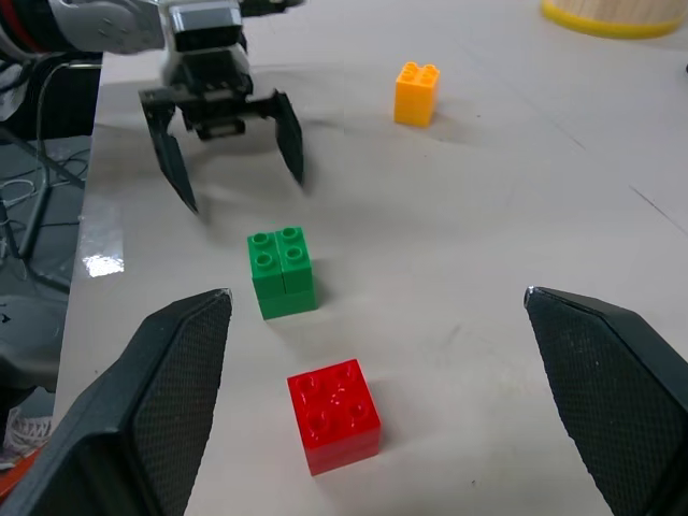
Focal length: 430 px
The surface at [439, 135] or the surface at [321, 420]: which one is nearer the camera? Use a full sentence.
When the surface at [439, 135] and the surface at [321, 420] are compared by distance to the camera, the closer is the surface at [321, 420].
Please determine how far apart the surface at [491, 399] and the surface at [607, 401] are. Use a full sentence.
The real-world distance between the surface at [491, 399] and the surface at [607, 401] is approximately 14.0cm.
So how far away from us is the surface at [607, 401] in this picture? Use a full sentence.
Along the camera's viewing axis, the surface at [607, 401] is 7.1cm out.
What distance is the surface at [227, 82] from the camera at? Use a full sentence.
From where the picture was taken, the surface at [227, 82] is about 28.7cm away.
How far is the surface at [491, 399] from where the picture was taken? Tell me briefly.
The surface at [491, 399] lies at roughly 20.1cm from the camera.
